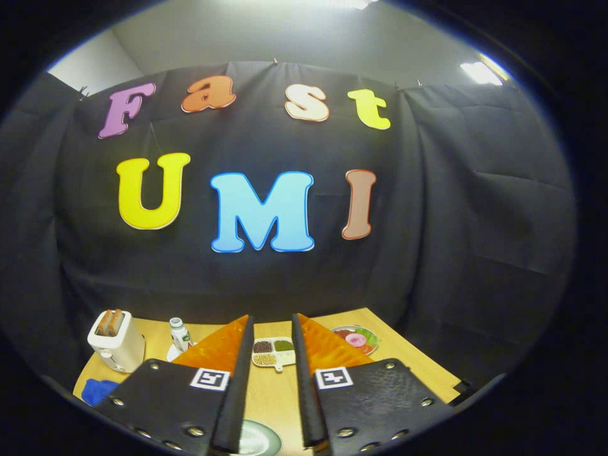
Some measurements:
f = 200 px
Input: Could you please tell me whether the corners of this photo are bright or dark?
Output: The corners of the photo are dark.
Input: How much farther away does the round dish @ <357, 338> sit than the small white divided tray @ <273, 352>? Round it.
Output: 4 inches
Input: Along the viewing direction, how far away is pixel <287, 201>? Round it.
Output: 25 inches
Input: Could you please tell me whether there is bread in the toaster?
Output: Yes, there is bread sticking out of the top of the toaster.
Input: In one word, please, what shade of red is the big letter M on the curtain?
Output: Blue
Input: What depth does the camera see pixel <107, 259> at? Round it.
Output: 18 inches
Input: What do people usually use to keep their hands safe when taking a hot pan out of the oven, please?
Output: Oven mitts
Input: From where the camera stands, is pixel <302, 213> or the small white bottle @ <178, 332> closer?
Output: The small white bottle @ <178, 332>
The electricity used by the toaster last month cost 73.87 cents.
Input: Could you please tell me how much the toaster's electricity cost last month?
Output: 73.87 cents
